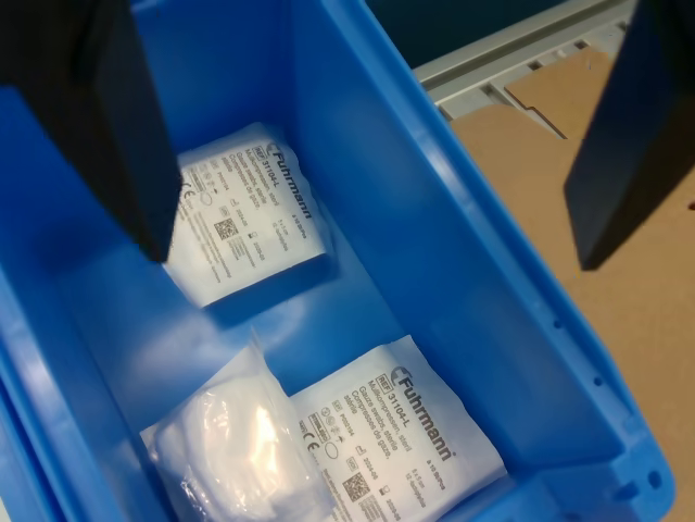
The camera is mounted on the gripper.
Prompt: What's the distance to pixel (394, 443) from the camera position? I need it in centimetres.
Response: 26.9 cm.

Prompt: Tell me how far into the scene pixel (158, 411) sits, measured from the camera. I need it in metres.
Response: 0.291 m.

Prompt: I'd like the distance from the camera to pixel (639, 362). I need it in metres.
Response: 0.335 m.

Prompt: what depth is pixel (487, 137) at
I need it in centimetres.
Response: 41.5 cm.

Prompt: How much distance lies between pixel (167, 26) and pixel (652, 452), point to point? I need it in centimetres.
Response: 21.6 cm.

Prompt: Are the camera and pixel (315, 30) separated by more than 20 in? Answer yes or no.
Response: No.

